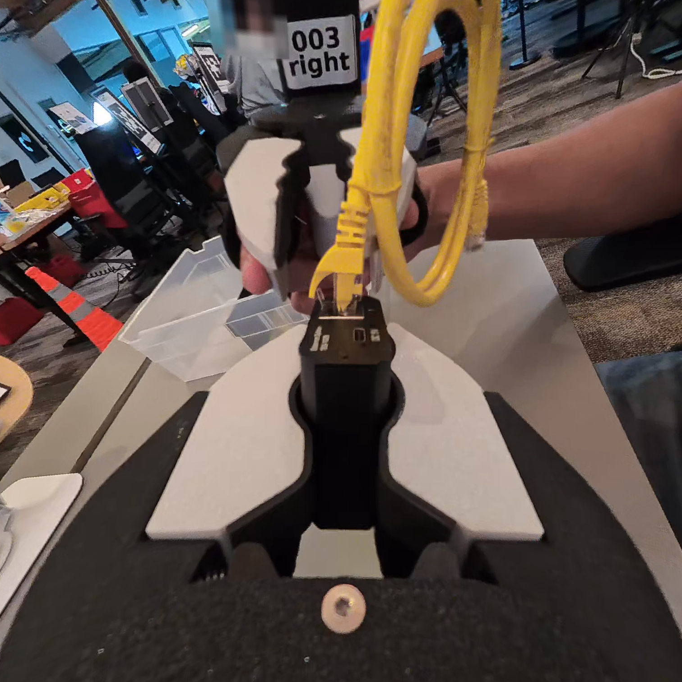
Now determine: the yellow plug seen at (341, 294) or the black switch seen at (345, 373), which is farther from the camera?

the yellow plug

